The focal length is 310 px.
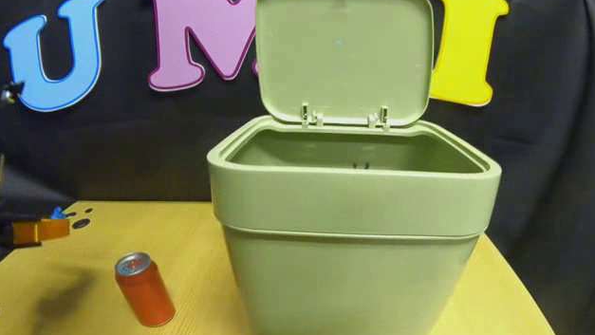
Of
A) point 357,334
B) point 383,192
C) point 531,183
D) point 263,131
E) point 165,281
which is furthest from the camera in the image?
point 531,183

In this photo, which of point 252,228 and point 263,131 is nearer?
point 252,228

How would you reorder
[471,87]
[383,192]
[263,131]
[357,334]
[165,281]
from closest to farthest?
[383,192] → [357,334] → [263,131] → [165,281] → [471,87]

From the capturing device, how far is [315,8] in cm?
29.2

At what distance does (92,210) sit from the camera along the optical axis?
0.73 m

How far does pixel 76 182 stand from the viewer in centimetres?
70.7

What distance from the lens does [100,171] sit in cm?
68.1

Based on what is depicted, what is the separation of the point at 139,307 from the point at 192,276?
0.15 m

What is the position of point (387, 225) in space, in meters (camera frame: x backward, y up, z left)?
(-0.164, -0.036, -0.051)

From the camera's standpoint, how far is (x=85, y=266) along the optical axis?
0.49m

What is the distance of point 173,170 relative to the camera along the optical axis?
0.67 m

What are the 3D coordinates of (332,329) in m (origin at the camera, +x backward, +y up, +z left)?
(-0.209, -0.144, -0.030)

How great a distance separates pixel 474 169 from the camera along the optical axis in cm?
18.5

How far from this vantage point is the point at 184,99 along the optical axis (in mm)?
558

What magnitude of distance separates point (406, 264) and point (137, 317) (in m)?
0.39

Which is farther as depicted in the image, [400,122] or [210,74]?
[210,74]

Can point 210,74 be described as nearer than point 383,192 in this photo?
No

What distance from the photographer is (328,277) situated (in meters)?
0.19

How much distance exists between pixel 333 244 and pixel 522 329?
0.37 meters

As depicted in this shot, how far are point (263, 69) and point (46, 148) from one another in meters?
0.68

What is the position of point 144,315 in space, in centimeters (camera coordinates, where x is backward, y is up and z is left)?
(-33.8, -22.4, 21.5)

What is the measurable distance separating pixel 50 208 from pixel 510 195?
4.272 ft

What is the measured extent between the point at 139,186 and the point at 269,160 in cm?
52.3
